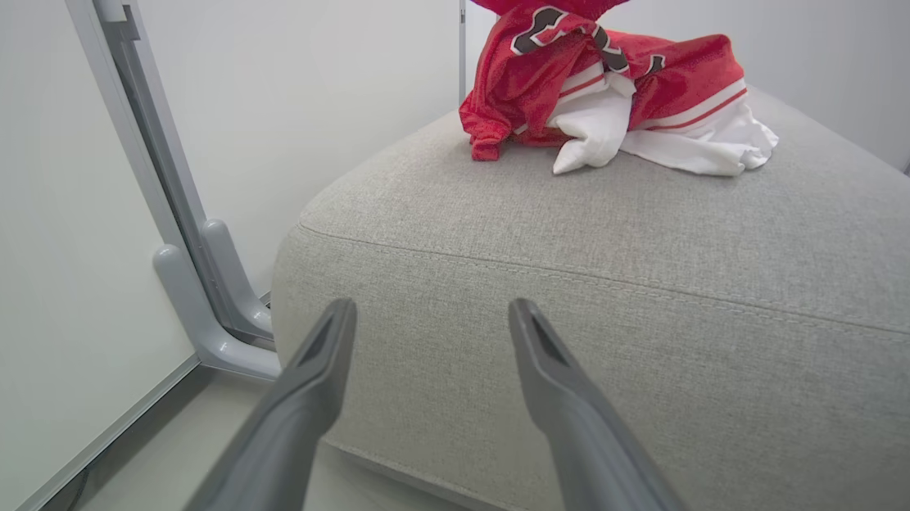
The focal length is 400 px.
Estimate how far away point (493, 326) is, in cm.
26.1
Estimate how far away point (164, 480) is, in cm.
49.4
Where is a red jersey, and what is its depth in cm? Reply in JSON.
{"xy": [575, 90], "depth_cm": 31.0}
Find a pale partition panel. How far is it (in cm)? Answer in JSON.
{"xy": [18, 204], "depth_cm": 35.8}
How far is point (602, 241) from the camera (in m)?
0.253
